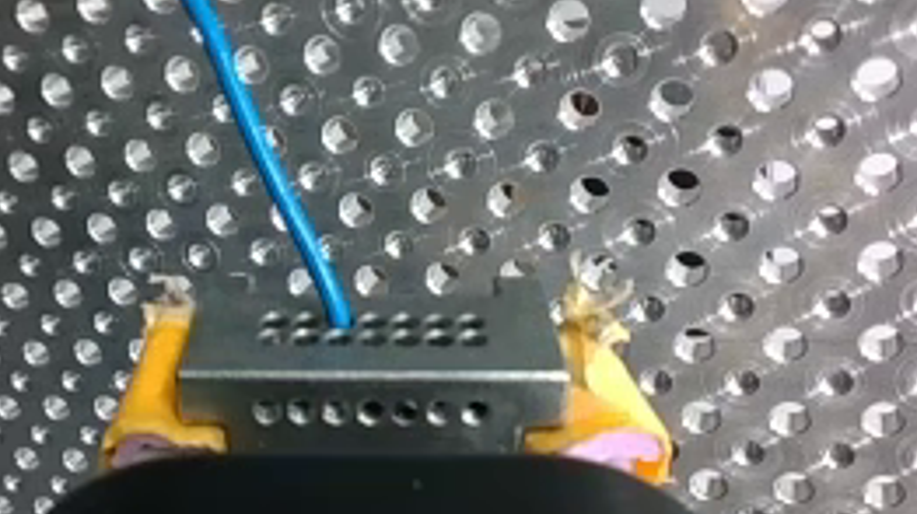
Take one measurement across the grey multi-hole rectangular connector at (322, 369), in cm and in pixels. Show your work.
Real size ≈ 4.3 cm
Edge pixels: (179, 373), (561, 364)
Apparent size = sqrt((561 - 179)^2 + (373 - 364)^2) = 382 px
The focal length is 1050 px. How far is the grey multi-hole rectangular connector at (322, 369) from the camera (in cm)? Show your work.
Depth = focal length * real size / apparent size = 1050 * 4.3 / 382 = 11.8 cm
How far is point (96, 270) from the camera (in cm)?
31.0
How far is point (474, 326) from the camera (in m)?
0.123
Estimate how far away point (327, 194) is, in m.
0.269
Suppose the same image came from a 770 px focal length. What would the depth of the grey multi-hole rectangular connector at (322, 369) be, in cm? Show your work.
Depth = focal length * real size / apparent size = 770 * 4.3 / 382 = 8.7 cm
